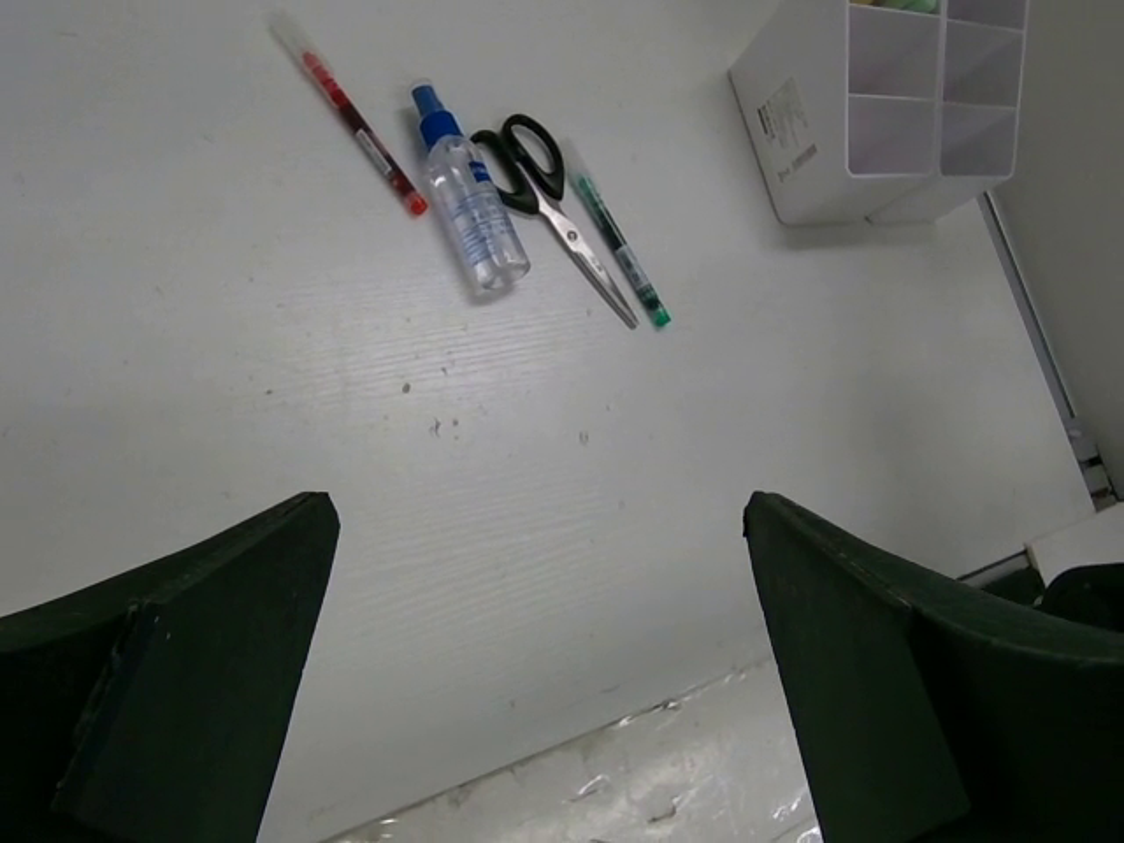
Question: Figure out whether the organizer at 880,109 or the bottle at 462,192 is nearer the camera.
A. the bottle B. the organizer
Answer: A

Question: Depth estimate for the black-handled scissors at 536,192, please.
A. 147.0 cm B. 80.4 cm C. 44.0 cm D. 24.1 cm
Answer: C

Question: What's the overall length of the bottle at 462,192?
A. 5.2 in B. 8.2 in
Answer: A

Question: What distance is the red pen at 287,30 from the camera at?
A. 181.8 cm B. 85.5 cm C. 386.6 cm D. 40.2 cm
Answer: D

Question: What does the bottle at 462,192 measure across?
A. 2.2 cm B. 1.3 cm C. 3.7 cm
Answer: C

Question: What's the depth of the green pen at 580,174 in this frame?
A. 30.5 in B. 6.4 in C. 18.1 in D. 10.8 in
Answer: C

